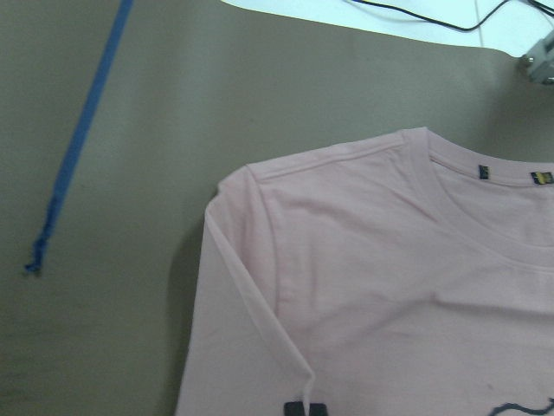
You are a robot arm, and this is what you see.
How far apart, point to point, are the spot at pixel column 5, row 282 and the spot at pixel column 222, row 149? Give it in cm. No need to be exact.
It's about 16 cm.
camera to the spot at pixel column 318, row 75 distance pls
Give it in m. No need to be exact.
0.34 m from the camera.
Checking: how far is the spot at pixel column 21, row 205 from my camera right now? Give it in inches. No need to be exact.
Its depth is about 10 in.
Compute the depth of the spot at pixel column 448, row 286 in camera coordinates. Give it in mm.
The camera is 287 mm from the spot at pixel column 448, row 286.
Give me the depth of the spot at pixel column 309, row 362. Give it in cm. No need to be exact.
The camera is 25 cm from the spot at pixel column 309, row 362.
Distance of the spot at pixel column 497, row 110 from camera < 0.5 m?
Yes
